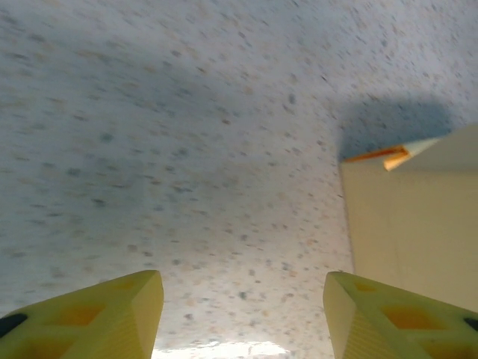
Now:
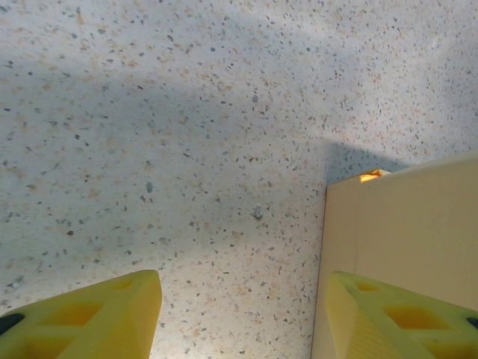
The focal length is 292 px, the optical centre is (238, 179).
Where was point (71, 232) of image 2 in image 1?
[226, 122]
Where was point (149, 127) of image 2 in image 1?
[298, 43]
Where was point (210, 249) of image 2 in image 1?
[330, 170]
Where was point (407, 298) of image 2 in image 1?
on the gripper
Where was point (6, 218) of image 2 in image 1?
[179, 93]
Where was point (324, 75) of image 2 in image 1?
[443, 37]
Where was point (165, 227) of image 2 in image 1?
[299, 140]
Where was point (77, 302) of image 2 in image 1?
on the gripper
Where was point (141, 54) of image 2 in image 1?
out of view
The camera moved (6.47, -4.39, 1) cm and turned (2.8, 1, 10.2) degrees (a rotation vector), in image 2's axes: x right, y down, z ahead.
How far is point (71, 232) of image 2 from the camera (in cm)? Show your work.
Same point in image 1: (226, 122)
Lens distortion: small
Corrected for the turn = (226, 122) rotated by (-2.8, -1, -10.2) degrees = (212, 140)
Disparity in x = 212 - 71 = 141 px
Pixels from centre = 212 - 238 = -26 px
Depth = (focal length * move right - pixels from centre * move ahead) / disparity = (292 * 6.47 - (-26) * 1) / 141 = (1889.24 - (-26)) / 141 = 1915.24 / 141 = 13.6 cm
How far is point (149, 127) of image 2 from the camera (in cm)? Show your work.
Same point in image 1: (298, 43)
Lens distortion: small
Corrected for the turn = (298, 43) rotated by (-2.8, -1, -10.2) degrees = (268, 53)
Disparity in x = 268 - 149 = 119 px
Pixels from centre = 268 - 238 = 30 px
Depth = (focal length * move right - pixels from centre * move ahead) / disparity = (292 * 6.47 - 30 * 1) / 119 = (1889.24 - 30) / 119 = 1859.24 / 119 = 15.6 cm
